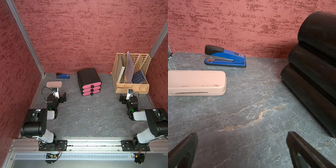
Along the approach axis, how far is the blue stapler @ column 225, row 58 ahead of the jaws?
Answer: 28.7 centimetres
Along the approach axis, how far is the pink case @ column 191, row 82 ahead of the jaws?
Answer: 15.2 centimetres
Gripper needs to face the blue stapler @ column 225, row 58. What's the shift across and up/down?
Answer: Left 6.2 centimetres / up 0.7 centimetres
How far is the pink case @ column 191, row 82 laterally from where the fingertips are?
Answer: Left 13.0 centimetres
